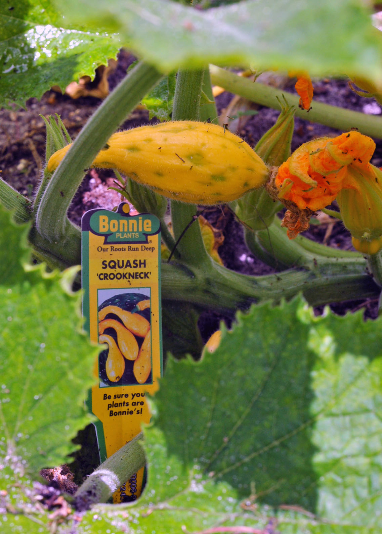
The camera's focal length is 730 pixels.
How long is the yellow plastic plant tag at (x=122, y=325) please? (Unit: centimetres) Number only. 16.0
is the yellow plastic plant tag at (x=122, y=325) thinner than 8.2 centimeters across Yes.
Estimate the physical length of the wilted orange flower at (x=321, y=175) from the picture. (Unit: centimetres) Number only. 6.1
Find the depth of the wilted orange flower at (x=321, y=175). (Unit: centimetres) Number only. 37.3
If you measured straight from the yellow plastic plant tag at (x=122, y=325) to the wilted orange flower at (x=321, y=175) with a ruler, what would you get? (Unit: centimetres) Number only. 13.1
